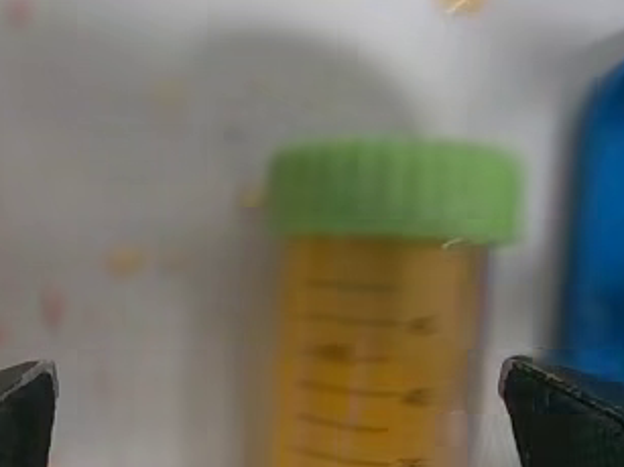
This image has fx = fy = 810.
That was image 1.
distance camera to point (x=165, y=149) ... 12.4cm
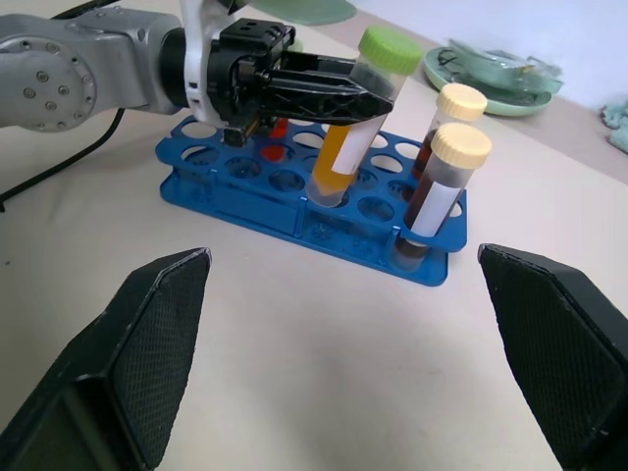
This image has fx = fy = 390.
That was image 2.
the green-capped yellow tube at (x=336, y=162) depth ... 25.4cm
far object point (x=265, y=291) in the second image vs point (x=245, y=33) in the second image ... Point (x=265, y=291) in the second image
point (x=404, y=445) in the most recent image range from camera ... 21.6cm
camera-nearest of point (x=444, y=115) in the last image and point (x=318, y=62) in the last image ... Point (x=318, y=62) in the last image
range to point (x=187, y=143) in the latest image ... 30.2cm
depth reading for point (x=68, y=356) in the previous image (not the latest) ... 11.8cm
